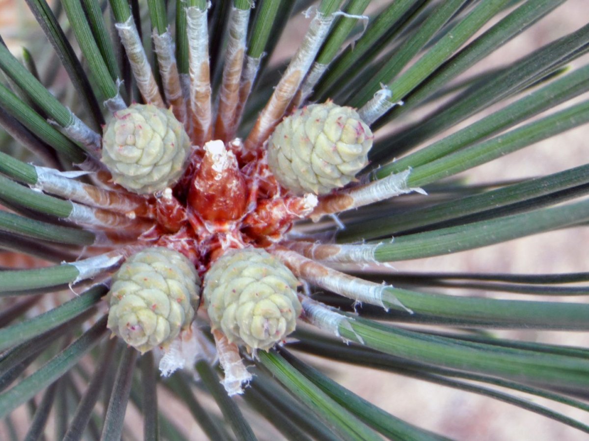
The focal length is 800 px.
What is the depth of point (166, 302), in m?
0.077
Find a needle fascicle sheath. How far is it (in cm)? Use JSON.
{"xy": [364, 194], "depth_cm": 8.6}
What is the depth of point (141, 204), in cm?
9.3
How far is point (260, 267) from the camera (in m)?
0.079
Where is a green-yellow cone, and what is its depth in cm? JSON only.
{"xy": [153, 298], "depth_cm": 7.7}
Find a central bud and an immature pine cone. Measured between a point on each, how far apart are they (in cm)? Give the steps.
Central bud: at (218, 186), depth ≈ 8.9 cm
Immature pine cone: at (319, 148), depth ≈ 8.1 cm
Difference across the image ≈ 1.1 cm
Depth difference = 8.9 - 8.1 = 0.8 cm
Straight-line distance = √(difference across the image² + depth difference²) = √(1.1² + 0.8²) = 1.4 cm
